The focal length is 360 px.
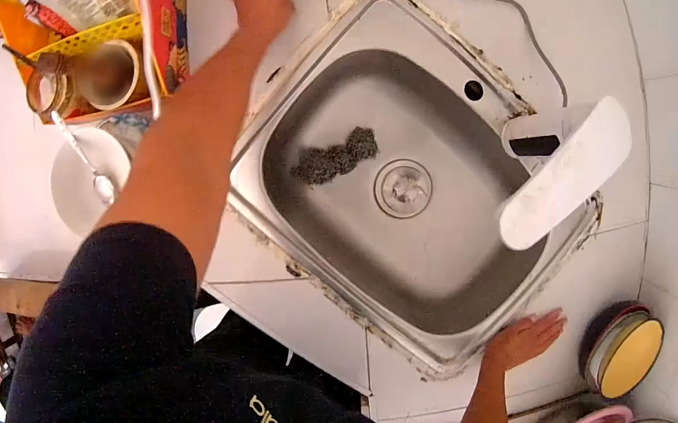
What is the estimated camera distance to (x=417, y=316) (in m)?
0.653

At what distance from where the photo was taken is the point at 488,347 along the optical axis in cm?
55.8

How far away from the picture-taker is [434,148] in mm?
664

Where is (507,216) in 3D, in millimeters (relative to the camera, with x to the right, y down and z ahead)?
(142, 6, 278)

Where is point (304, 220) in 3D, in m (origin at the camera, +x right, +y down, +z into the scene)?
(-0.062, 0.016, 0.649)

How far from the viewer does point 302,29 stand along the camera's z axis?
0.484m

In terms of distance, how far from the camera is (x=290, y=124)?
61.4 centimetres

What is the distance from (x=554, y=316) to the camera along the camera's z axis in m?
0.551

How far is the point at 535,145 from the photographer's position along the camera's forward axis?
0.470 metres

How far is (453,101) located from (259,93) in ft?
1.117

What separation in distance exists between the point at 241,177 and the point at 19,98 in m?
0.522

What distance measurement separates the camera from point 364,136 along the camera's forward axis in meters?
0.627

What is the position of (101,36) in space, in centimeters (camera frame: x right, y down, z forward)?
(-31.8, -23.6, 36.4)

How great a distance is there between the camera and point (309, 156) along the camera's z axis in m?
0.652
